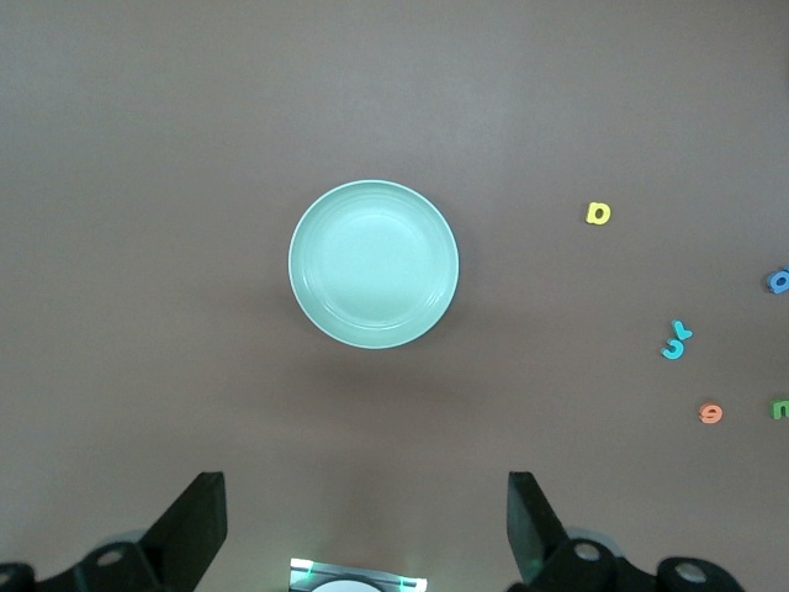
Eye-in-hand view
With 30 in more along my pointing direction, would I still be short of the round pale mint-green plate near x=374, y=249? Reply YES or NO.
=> NO.
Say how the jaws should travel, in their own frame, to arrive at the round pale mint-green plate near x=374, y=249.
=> Left: 0.7 in, then up: 3.5 in, then forward: 16.2 in.
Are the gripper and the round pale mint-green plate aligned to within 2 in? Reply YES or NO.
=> NO.
